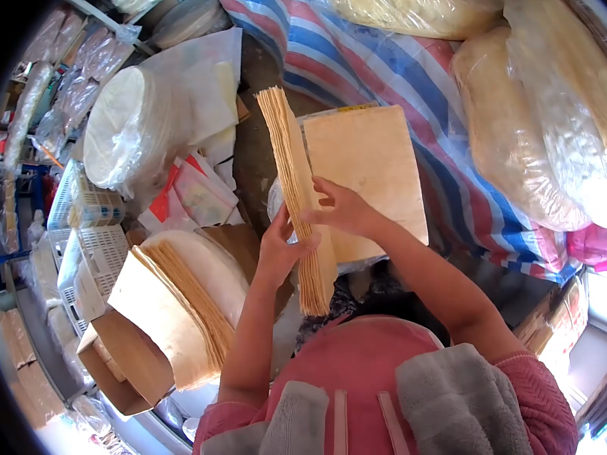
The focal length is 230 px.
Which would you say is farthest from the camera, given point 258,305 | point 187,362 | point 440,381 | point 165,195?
point 165,195

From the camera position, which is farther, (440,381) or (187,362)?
(187,362)

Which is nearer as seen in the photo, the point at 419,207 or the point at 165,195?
the point at 419,207

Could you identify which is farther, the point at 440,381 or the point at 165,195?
the point at 165,195

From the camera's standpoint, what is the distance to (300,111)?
1.323 metres

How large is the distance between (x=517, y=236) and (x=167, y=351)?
49.66 inches

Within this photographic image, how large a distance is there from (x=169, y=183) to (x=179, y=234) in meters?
0.584

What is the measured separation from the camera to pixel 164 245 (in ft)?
2.083

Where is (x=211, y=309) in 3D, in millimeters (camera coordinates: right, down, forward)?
(-277, 238, 625)

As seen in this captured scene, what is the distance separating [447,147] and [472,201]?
25.7 cm

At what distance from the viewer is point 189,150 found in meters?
1.094

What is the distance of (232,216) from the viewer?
43.75 inches

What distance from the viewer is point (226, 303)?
0.642 metres

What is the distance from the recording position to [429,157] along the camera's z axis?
2.737 ft

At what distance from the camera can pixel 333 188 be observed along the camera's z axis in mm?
367

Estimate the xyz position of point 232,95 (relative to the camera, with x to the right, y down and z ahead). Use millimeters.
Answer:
(-400, -705, 1080)

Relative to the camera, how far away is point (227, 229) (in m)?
0.879

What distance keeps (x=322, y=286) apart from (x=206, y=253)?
0.416 m

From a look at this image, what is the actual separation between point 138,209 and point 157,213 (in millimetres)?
126

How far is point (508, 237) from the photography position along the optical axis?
56.9 cm

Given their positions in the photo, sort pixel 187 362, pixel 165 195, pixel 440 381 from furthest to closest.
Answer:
pixel 165 195 > pixel 187 362 > pixel 440 381

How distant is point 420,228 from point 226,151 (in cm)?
98.4

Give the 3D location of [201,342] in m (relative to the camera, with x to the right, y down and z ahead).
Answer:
(-0.287, 0.309, 0.542)
